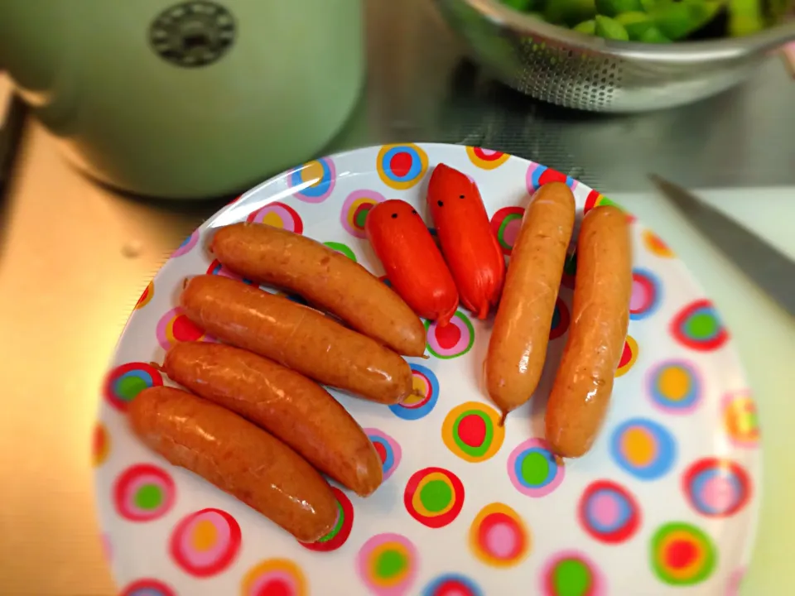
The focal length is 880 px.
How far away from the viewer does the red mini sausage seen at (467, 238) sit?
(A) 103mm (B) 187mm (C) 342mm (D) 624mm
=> (C) 342mm
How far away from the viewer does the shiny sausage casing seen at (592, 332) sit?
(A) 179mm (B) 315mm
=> (B) 315mm
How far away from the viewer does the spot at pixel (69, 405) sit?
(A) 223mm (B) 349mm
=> (B) 349mm
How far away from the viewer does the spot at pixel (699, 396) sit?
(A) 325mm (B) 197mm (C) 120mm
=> (A) 325mm
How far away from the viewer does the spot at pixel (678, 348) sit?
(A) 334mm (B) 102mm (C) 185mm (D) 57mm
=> (A) 334mm
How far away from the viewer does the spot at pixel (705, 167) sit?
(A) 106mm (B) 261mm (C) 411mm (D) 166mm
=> (C) 411mm
